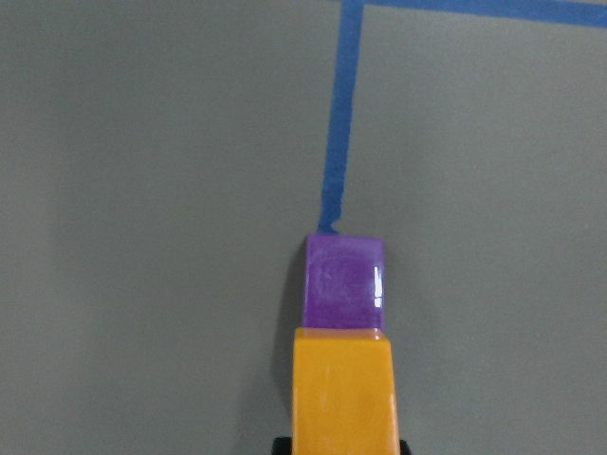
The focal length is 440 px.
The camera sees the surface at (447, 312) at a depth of 0.200 meters.
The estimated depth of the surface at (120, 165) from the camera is 0.198 meters.
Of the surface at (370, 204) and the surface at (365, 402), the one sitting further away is the surface at (370, 204).
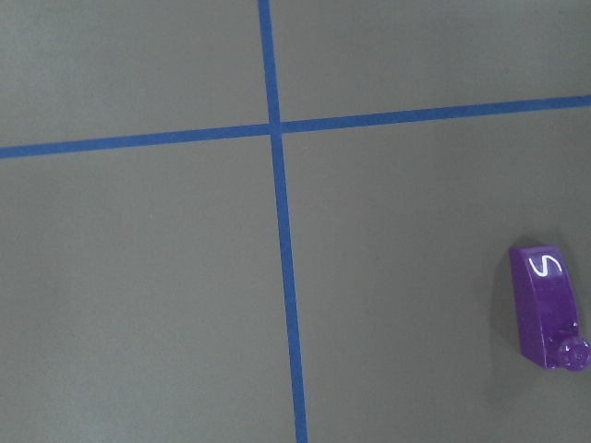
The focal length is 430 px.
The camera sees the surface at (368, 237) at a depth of 0.376 meters.
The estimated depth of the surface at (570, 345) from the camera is 0.334 meters.
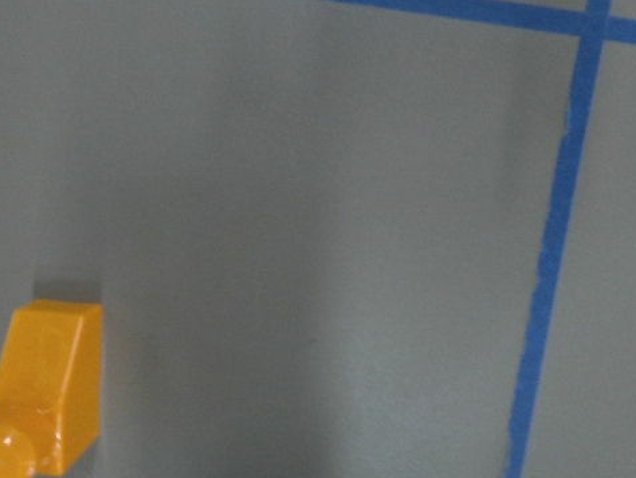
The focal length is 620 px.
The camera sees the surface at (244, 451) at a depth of 0.294 meters.
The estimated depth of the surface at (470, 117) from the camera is 0.264 meters.
